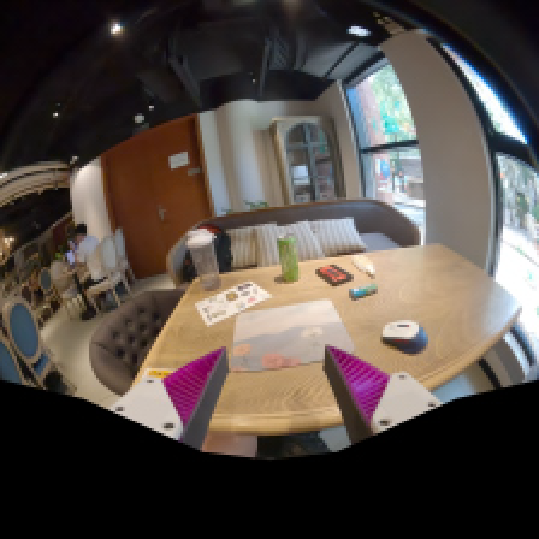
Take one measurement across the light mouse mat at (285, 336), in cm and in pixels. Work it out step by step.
Real size ≈ 25.6 cm
Edges: (233, 345), (343, 327)
Size in the image = √((343 - 233)² + (345 - 327)²) = 111 px
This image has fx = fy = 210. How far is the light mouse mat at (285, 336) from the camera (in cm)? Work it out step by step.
Depth = focal length × real size / size in the image = 210 × 25.6 / 111 = 48.4 cm
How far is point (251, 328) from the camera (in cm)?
50.9
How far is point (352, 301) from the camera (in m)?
0.536
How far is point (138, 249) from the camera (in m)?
3.019
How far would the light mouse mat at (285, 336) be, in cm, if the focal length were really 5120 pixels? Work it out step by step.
Depth = focal length × real size / size in the image = 5120 × 25.6 / 111 = 1180.8 cm
